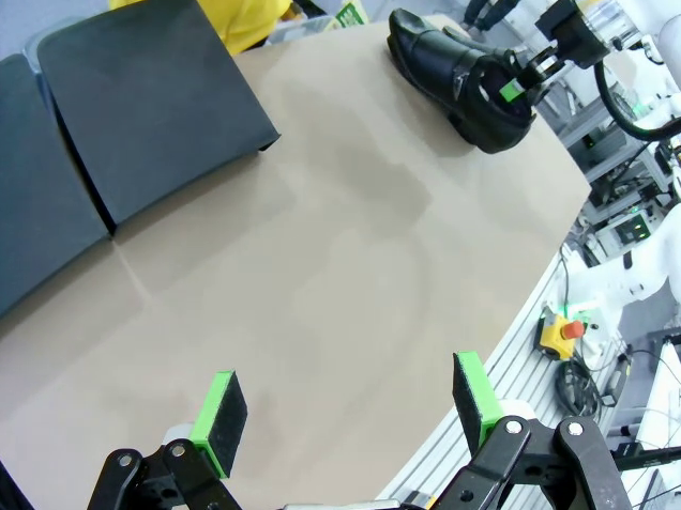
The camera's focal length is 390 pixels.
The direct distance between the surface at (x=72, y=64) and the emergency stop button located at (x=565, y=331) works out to 934 mm.
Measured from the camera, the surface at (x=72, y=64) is 313 mm away.
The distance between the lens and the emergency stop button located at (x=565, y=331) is 709 mm.
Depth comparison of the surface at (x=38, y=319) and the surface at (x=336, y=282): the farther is the surface at (x=336, y=282).
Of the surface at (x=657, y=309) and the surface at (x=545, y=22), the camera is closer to the surface at (x=545, y=22).
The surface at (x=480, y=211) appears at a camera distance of 625 mm.
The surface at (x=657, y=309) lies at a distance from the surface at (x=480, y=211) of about 3415 mm.
